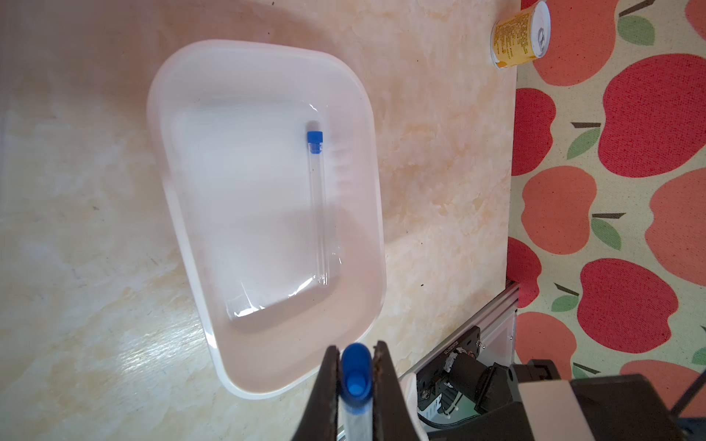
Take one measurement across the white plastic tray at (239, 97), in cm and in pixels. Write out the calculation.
Physical size ≈ 16.1 cm
Edge pixels: (176, 234), (378, 182)
Apparent size = √((378 - 176)² + (234 - 182)²) = 209 px
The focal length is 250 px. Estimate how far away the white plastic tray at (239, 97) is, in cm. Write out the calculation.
Depth = focal length · physical size / apparent size = 250 · 16.1 / 209 = 19.3 cm
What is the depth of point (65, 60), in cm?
15.6
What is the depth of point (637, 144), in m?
0.445
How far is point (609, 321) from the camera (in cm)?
52.0
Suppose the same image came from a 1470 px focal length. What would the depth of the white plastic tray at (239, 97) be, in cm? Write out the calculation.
Depth = focal length · physical size / apparent size = 1470 · 16.1 / 209 = 113.2 cm
